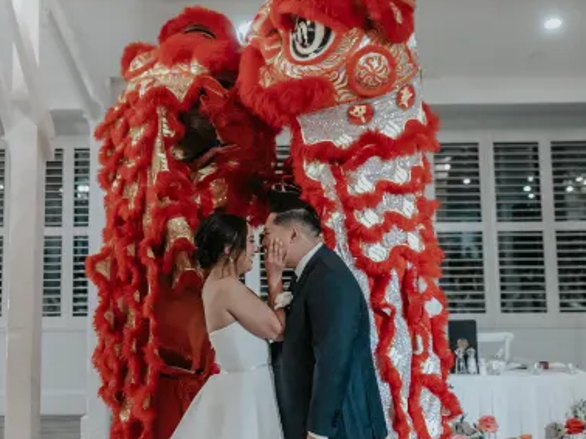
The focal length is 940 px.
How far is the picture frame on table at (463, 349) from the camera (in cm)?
514.8
